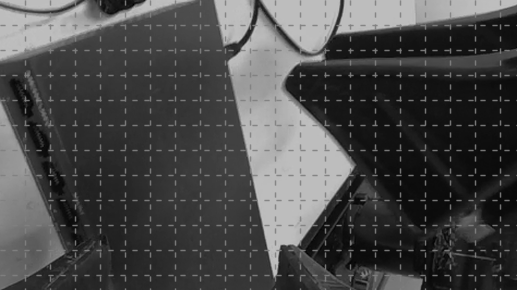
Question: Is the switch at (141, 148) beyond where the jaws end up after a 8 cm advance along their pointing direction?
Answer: no

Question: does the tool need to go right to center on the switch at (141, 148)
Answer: no

